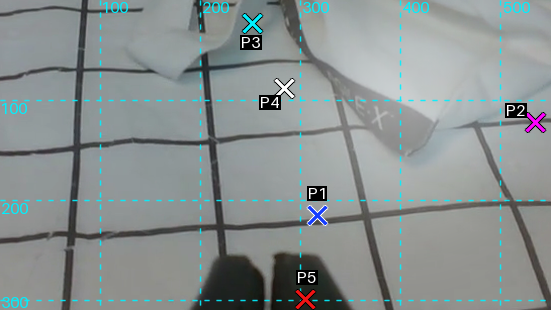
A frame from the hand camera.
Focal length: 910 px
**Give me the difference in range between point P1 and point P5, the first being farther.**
approximately 191mm

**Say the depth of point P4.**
approximately 334mm

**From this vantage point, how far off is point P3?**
approximately 357mm

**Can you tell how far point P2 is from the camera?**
approximately 324mm

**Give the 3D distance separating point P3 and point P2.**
approximately 113mm

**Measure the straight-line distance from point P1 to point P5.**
approximately 192mm

